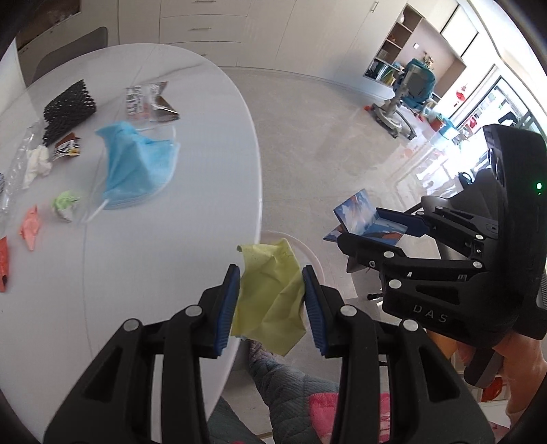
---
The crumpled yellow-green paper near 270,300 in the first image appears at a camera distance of 0.10m.
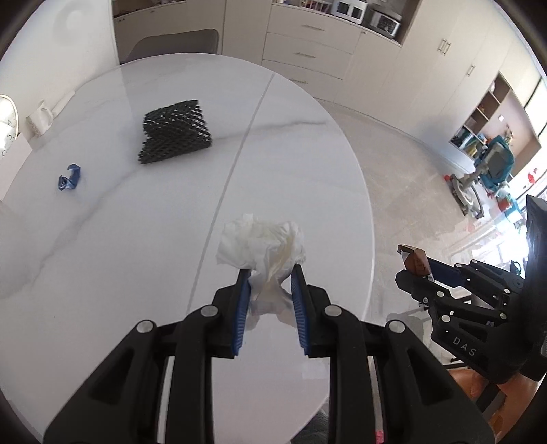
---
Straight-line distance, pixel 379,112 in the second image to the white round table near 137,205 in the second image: 2.34m.
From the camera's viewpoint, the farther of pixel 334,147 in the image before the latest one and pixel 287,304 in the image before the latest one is pixel 334,147 in the image before the latest one.
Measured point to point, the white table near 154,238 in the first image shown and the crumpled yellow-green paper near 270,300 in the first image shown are 0.16m apart.
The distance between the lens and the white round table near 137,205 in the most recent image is 0.27m.
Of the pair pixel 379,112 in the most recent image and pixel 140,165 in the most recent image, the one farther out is pixel 379,112 in the most recent image.
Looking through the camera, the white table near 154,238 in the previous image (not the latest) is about 0.20m away.
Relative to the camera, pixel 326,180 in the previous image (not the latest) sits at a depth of 1.34m.
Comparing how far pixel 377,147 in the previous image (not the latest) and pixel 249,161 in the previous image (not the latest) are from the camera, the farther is pixel 377,147 in the previous image (not the latest).
